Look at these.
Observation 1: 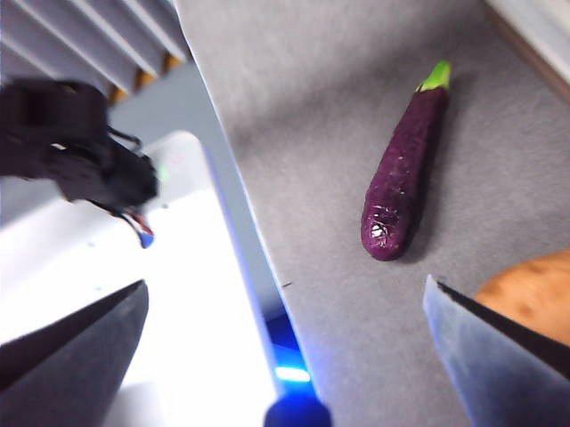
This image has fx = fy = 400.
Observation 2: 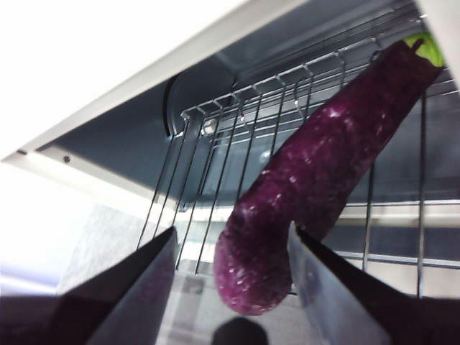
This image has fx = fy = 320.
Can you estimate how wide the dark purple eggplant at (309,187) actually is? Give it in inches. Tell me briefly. Looks like 1.5 in.
